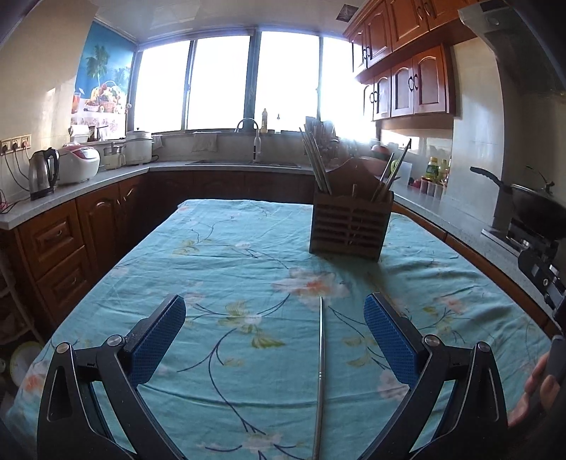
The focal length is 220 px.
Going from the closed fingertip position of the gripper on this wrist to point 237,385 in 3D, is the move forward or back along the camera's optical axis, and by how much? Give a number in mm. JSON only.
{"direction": "forward", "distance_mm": 25}

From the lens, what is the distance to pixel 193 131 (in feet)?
6.101

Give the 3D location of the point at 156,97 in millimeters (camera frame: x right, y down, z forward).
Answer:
(-1216, -1410, 1732)

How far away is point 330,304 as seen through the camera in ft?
0.890

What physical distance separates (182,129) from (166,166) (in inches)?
32.12

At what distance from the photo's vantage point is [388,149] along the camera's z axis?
162.4cm

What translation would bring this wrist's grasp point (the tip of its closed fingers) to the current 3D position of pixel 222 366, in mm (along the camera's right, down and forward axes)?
(-47, 92, 43)

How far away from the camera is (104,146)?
128.6 centimetres

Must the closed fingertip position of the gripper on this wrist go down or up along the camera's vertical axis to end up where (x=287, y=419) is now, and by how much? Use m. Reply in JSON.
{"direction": "down", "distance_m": 0.115}

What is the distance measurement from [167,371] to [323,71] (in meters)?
2.393

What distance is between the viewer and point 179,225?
0.491 meters

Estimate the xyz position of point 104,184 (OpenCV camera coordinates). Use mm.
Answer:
(-887, -253, 886)

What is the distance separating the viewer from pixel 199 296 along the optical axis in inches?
10.58

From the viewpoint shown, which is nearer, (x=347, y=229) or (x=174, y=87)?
(x=347, y=229)

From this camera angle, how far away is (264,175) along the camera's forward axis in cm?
136.7

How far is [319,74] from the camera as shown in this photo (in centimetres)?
169.8

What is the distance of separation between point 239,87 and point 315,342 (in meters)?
2.204

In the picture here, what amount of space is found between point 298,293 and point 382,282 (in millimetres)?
146

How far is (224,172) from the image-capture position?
4.440 feet

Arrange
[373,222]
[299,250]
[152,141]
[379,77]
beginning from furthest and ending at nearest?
[152,141] → [379,77] → [299,250] → [373,222]

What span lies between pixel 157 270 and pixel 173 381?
7.90 inches

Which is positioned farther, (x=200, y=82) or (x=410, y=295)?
(x=200, y=82)

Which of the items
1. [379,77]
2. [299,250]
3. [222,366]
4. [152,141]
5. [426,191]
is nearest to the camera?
[222,366]

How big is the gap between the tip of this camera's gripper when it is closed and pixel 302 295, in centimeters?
17.1

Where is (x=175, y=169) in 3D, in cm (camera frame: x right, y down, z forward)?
(-65.4, -42.3, 133.2)

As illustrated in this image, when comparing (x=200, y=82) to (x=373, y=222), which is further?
(x=200, y=82)

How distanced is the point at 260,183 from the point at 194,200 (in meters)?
0.751
